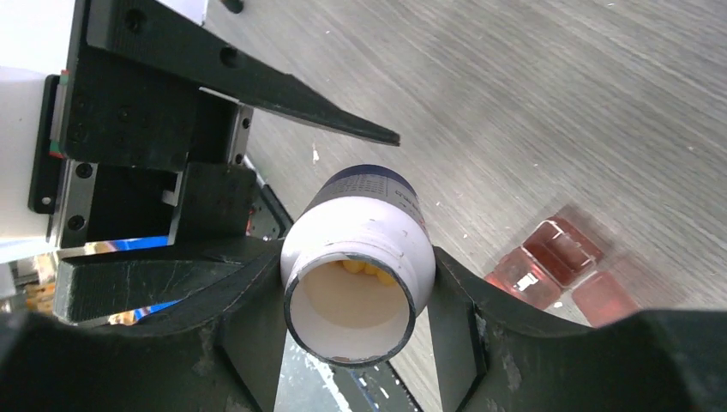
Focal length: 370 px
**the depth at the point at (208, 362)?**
It's about 2.6 inches away.

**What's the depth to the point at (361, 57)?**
Estimated at 13.4 inches.

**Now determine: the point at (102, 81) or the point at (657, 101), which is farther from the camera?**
the point at (657, 101)

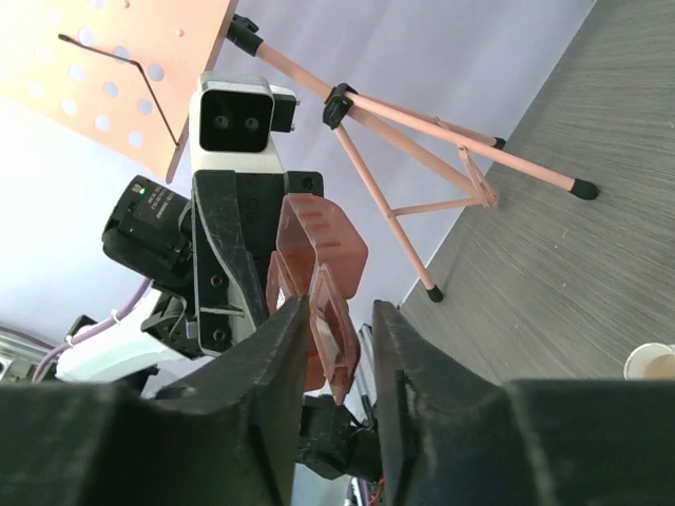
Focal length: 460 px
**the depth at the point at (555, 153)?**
It's about 23.3 inches away.

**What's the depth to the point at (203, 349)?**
Estimated at 10.0 inches.

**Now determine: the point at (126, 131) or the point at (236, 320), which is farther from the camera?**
the point at (126, 131)

